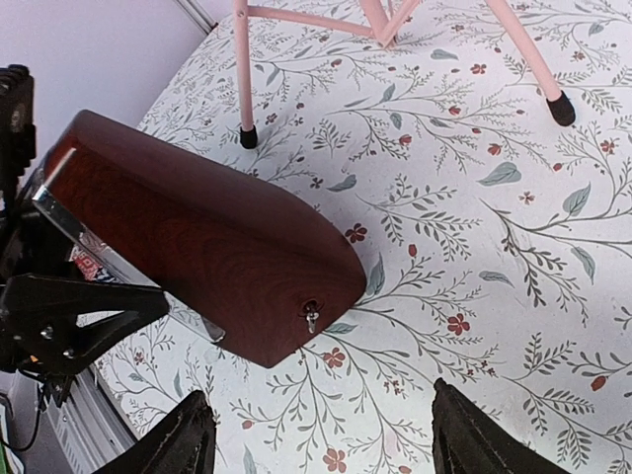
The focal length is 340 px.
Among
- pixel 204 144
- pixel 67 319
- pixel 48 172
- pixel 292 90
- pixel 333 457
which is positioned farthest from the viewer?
pixel 204 144

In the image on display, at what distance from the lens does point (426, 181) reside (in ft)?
0.822

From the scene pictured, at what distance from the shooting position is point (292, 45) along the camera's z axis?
1.437 feet

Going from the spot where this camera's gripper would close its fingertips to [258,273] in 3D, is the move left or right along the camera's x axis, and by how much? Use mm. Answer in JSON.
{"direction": "left", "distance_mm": 31}

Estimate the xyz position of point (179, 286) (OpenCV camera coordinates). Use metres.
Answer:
(-0.064, 0.024, 0.146)

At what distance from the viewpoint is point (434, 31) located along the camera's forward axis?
12.56 inches

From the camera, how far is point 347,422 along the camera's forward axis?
0.201 meters

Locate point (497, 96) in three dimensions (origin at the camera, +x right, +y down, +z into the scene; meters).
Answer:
(0.158, -0.122, 0.249)

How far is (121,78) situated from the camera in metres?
0.599

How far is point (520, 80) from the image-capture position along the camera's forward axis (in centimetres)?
24.3

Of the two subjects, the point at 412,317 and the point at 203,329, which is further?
the point at 412,317

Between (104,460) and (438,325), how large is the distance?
0.401 meters

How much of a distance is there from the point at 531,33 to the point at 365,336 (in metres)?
0.340

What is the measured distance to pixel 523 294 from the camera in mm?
183

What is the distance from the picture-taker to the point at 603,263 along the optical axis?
162 mm

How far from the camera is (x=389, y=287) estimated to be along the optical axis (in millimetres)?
230

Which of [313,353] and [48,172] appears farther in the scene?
[313,353]

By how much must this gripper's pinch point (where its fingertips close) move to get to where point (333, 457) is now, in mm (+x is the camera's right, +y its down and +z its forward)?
(9, 98, 100)

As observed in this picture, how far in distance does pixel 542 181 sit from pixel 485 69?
134 mm

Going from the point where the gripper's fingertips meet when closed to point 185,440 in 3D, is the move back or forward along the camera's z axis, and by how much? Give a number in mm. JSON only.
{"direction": "back", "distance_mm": 21}

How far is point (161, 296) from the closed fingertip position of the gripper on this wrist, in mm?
91

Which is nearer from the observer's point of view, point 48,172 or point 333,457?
point 48,172

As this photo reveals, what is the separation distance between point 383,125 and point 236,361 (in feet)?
0.800

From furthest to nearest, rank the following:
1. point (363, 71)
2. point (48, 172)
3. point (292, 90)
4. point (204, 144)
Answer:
point (204, 144), point (292, 90), point (363, 71), point (48, 172)

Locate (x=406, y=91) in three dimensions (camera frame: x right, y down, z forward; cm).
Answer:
(8.7, -13.9, 29.9)

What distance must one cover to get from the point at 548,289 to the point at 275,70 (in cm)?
41.7

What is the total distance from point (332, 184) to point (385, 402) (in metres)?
0.183
